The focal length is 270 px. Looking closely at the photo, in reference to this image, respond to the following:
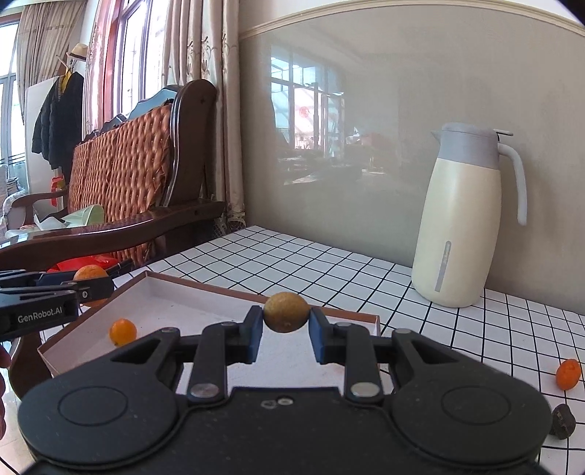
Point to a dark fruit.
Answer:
(563, 420)

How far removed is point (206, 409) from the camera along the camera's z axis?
0.165ft

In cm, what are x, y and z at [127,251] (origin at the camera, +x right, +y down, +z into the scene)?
(-48.6, 0.9, 73.9)

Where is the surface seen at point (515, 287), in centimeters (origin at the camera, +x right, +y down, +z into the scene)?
(44.4, 7.4, 38.5)

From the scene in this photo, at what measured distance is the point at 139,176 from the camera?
27.10 inches

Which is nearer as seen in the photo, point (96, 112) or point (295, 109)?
point (295, 109)

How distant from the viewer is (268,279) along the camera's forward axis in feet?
1.497

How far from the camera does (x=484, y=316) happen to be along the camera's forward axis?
0.329 metres

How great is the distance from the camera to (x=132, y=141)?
743mm

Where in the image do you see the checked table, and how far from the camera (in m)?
(329, 263), 0.512 m

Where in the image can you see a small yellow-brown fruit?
(285,312)

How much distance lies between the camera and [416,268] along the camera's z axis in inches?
16.09

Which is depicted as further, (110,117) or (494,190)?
(110,117)

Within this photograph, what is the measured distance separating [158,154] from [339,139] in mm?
457

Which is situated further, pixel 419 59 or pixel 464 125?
pixel 419 59

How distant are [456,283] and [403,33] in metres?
0.474

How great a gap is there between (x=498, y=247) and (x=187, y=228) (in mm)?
696

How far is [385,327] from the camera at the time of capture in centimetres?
33.5

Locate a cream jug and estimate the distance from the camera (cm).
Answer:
(462, 219), 31.8 cm

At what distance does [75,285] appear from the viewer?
0.512 ft

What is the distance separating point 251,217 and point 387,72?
520 millimetres
